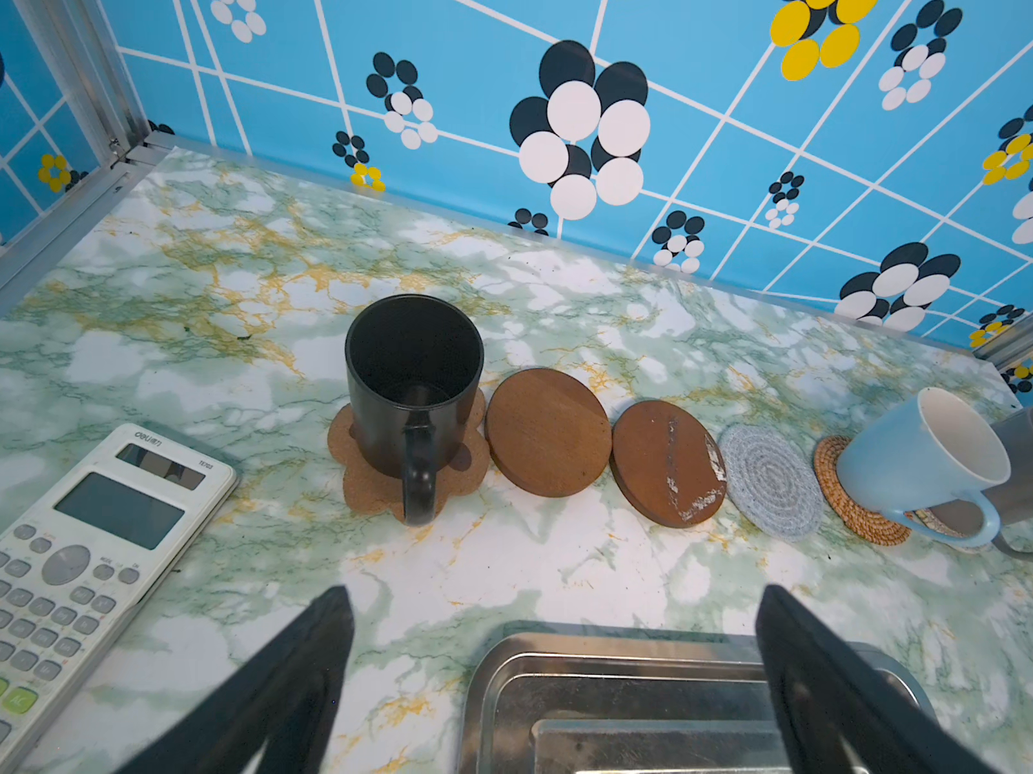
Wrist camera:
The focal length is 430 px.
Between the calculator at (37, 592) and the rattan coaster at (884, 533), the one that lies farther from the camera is the rattan coaster.
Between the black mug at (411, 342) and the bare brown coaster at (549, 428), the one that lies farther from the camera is the bare brown coaster.
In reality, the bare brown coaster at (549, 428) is 108mm wide.
